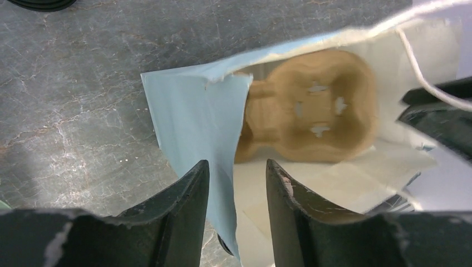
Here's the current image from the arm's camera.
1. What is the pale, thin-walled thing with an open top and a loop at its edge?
It is a bag, which looks like a tote with a handle.
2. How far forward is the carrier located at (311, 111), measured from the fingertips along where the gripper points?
approximately 3.4 inches
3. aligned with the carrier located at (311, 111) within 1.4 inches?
no
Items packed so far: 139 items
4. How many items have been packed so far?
139 items
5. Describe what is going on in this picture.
A pale bag lies open on a dark grey, speckled surface, with brownish-orange molded objects inside it. Dark gripper fingers reach in from the bottom near the edge of the bag, and another dark shape is at the right by the bag's opening.
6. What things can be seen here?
A pale open bag, brownish-orange molded objects inside it, dark gripper fingers, and a dark grey speckled surface.
